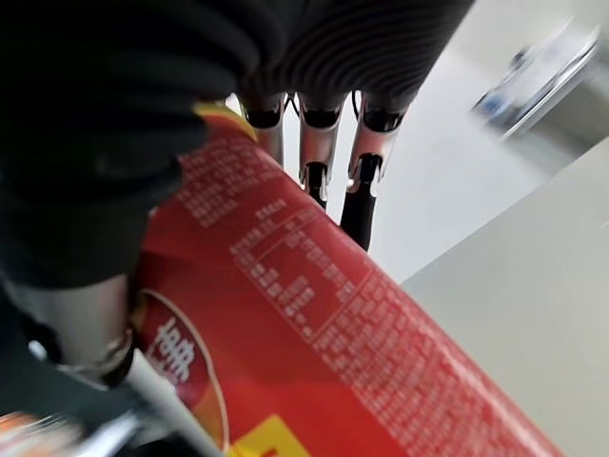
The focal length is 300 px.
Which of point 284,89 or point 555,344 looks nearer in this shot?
point 284,89

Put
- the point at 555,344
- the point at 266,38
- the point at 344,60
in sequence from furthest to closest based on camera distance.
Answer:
the point at 555,344
the point at 344,60
the point at 266,38

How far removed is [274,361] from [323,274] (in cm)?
2.5

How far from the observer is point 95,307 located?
66mm

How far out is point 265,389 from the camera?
7.1 cm

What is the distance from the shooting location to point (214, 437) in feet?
0.248

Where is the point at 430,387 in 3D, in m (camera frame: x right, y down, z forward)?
(0.035, 0.036, 0.075)

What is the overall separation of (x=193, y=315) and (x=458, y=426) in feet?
0.231

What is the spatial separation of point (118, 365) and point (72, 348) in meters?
0.014

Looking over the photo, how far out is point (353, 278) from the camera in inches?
3.30

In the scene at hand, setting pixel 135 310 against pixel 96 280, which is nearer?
pixel 96 280

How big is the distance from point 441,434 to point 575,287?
599 mm

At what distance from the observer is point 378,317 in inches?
3.17

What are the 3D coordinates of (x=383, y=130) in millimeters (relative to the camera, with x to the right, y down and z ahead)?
(40, -49, 131)

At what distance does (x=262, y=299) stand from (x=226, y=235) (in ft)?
0.066

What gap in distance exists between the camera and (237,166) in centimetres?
9.2

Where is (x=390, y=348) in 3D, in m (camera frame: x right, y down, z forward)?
(0.026, 0.027, 0.078)

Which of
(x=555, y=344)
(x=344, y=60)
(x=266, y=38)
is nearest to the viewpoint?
(x=266, y=38)

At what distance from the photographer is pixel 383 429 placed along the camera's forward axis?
0.228 feet

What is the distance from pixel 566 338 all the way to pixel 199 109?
2.012 ft

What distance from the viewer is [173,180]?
61 millimetres

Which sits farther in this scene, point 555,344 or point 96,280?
point 555,344

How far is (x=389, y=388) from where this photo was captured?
73mm
